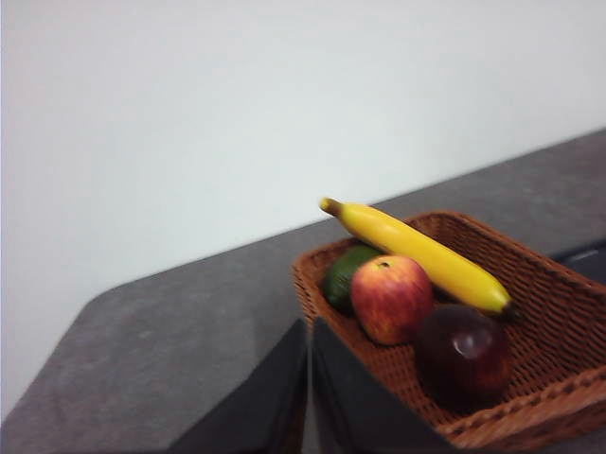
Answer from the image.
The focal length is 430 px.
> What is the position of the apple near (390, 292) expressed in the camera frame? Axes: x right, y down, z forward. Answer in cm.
[6.5, 5.3, 34.6]
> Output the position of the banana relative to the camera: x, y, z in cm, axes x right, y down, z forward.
[13.5, 4.7, 37.2]
